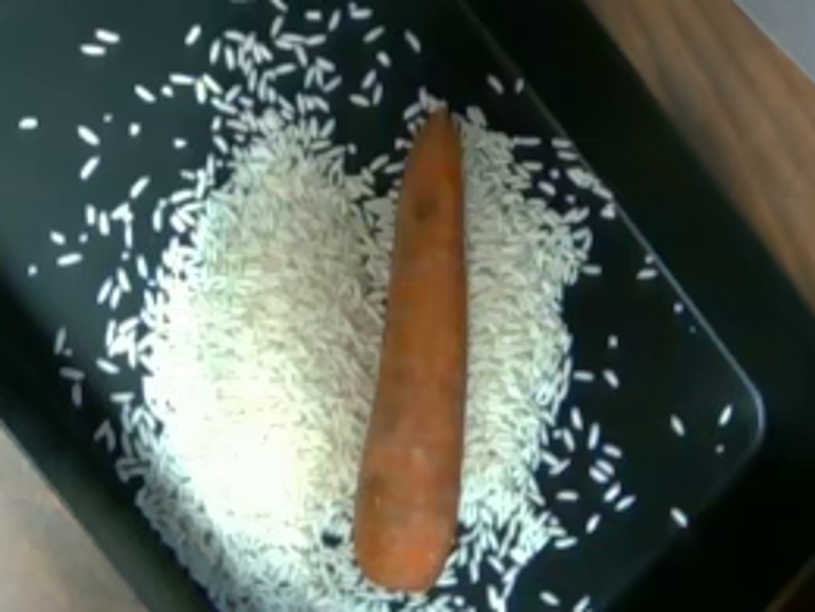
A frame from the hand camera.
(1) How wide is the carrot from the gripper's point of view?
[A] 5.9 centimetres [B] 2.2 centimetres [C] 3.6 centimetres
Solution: [B]
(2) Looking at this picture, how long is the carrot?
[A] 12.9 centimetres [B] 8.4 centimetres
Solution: [A]
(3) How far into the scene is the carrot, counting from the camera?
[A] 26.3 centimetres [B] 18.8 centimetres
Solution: [A]
